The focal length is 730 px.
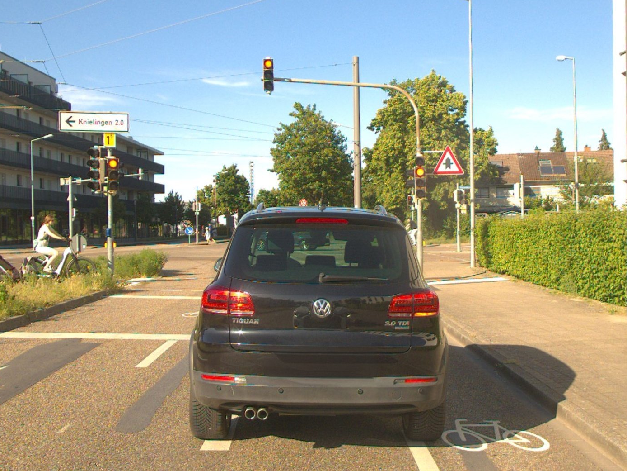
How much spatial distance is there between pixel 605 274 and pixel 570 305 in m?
0.95

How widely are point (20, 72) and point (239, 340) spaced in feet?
231

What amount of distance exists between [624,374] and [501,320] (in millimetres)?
4214

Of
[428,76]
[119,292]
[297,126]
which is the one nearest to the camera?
[119,292]

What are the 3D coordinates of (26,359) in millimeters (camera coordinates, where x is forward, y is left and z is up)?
(8453, 3274, -1350)

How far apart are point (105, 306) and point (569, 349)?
8.77m

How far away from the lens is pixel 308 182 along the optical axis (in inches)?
2730

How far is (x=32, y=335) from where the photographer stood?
33.3 feet

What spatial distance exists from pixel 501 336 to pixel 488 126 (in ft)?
142

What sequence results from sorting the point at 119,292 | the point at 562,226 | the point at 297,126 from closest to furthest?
1. the point at 562,226
2. the point at 119,292
3. the point at 297,126

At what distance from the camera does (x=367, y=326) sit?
4.71 m

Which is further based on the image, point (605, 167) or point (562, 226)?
point (605, 167)

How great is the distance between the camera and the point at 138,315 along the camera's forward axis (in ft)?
41.3

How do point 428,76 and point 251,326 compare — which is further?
point 428,76

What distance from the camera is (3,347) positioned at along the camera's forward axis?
922 centimetres

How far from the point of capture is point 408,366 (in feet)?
15.3

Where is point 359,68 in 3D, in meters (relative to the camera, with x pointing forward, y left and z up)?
(51.52, -3.27, 11.29)

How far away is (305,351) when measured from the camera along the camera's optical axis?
15.5 ft

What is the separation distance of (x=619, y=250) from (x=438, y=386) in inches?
344

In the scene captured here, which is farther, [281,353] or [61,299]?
[61,299]

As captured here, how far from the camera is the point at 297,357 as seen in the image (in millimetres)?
4673

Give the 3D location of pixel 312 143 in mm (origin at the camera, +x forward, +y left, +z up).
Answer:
(66330, 97, 8017)

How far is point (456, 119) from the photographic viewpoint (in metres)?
52.6
